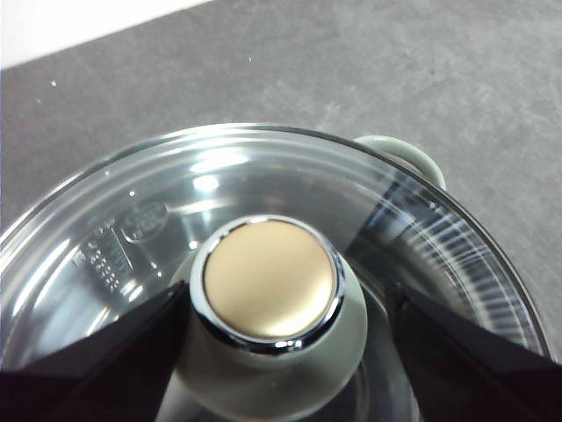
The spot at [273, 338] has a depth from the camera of 10.4 cm.
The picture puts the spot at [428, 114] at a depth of 45.5 cm.
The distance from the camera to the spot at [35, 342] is 17.2 cm.
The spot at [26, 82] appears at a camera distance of 43.7 cm.
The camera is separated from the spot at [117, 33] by 50.0 cm.
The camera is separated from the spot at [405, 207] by 22.2 cm.
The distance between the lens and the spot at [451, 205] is 20.8 cm.
